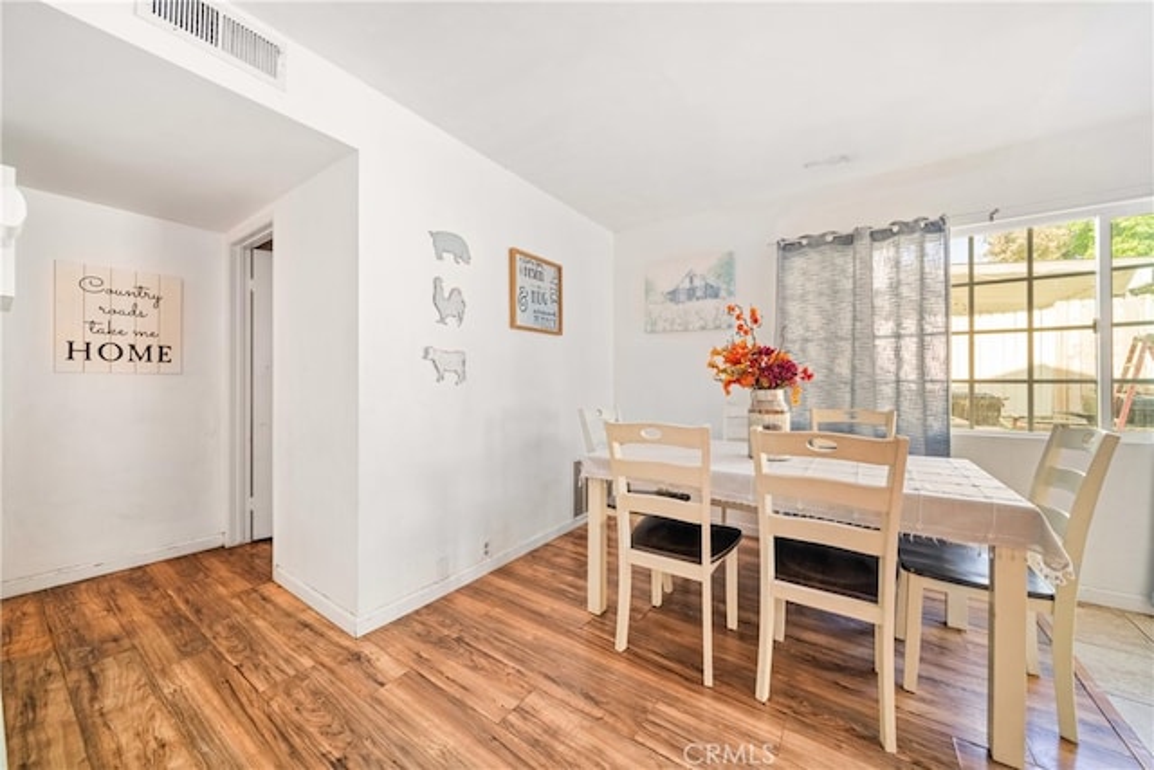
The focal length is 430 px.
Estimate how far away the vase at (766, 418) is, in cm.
194.7
